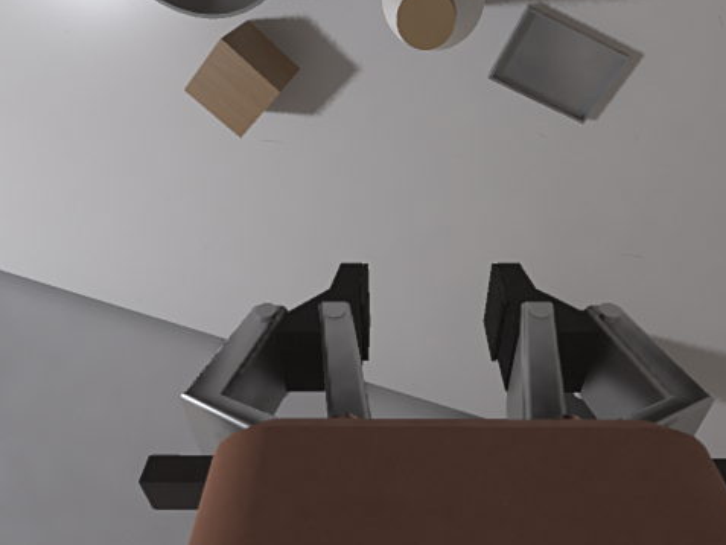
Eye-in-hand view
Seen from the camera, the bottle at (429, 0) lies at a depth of 24.9 cm.
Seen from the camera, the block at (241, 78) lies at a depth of 40.7 cm.
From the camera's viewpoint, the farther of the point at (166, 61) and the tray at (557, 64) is the point at (166, 61).
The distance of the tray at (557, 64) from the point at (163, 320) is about 57.3 cm.
